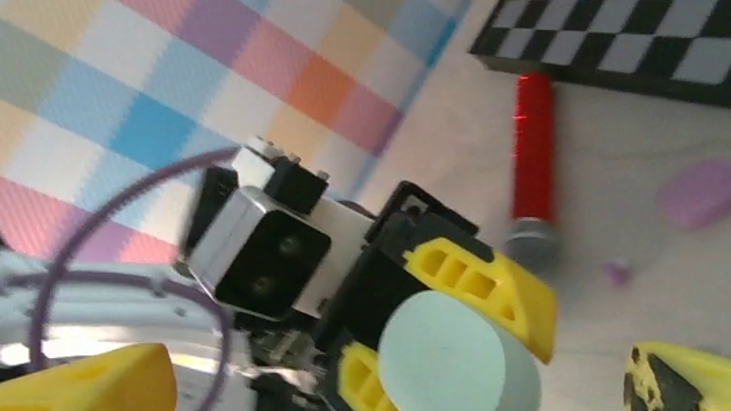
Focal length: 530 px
Distance between end-effector fingertips and the red toy microphone?
[a] 840 mm [b] 400 mm
-> b
